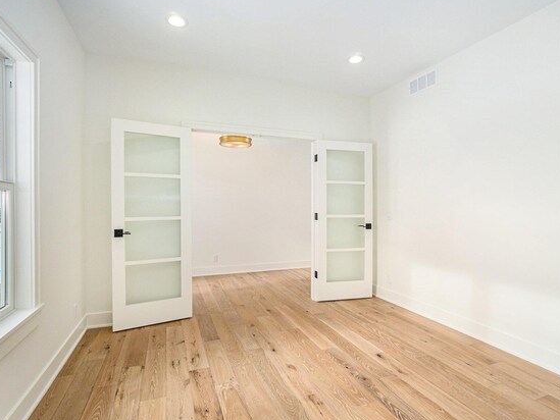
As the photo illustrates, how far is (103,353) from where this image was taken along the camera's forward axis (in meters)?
2.53

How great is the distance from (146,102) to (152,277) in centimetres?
194

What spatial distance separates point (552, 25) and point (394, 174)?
197 cm

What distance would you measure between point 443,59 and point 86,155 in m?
3.90

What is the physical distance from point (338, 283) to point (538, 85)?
2920 mm

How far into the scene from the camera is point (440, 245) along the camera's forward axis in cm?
320

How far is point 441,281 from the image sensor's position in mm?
3188

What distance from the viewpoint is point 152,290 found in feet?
10.7

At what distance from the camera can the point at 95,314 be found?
3.07 metres

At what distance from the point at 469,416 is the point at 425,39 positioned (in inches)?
121

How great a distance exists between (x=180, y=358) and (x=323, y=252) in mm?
2135

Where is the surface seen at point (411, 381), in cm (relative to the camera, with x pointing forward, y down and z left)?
(208, 123, -94)

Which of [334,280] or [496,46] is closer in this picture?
[496,46]

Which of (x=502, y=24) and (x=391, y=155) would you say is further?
(x=391, y=155)

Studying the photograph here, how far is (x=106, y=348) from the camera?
8.62 ft

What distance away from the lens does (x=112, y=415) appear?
69.4 inches

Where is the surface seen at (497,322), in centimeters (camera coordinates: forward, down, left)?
(264, 103, -199)

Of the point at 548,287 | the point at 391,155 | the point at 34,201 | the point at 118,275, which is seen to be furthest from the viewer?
the point at 391,155

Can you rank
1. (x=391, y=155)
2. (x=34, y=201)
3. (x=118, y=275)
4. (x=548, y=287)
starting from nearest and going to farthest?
1. (x=34, y=201)
2. (x=548, y=287)
3. (x=118, y=275)
4. (x=391, y=155)

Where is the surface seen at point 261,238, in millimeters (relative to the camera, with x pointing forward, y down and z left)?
(5959, 566, 364)

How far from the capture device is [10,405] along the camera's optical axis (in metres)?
1.59

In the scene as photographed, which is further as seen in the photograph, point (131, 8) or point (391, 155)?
point (391, 155)

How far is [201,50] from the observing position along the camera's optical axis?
9.96 ft
